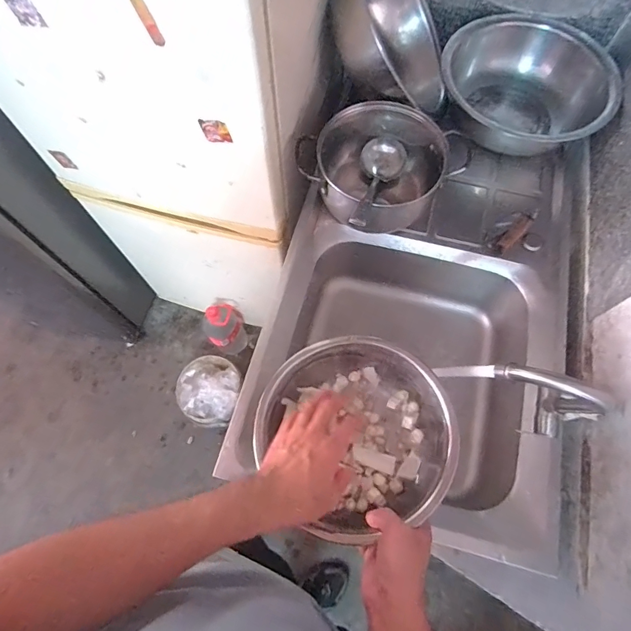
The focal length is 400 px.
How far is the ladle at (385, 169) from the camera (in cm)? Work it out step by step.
Opposite edges: (402, 143), (348, 223)
Physical size: about 17.4 cm
Size in the image = sqrt((402 - 348)^2 + (223 - 143)^2) = 97 px
Distance = focal length * physical size / size in the image = 400 * 17.4 / 97 = 71.8 cm
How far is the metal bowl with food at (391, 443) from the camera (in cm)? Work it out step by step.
Opposite edges: (358, 336), (358, 546)
Physical size: about 26.5 cm
Size in the image = 546 - 336 = 210 px
Distance = focal length * physical size / size in the image = 400 * 26.5 / 210 = 50.5 cm
